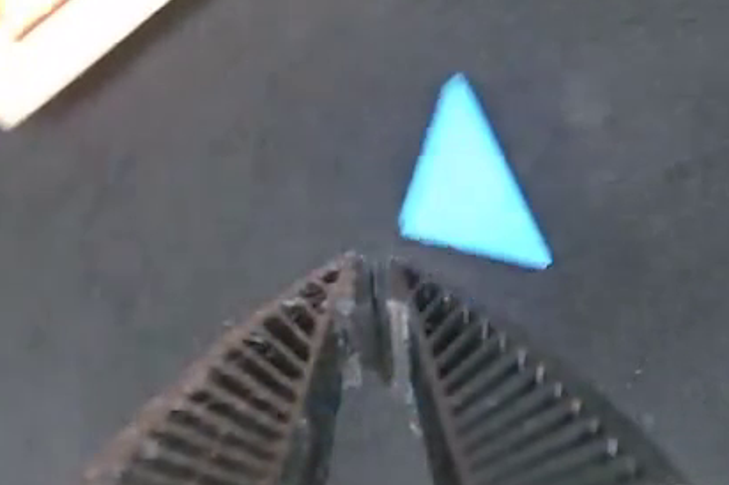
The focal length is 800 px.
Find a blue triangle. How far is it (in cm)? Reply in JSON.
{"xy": [466, 202], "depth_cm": 17.7}
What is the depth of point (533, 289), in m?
0.19
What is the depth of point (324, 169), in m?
0.17
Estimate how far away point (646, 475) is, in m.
0.09
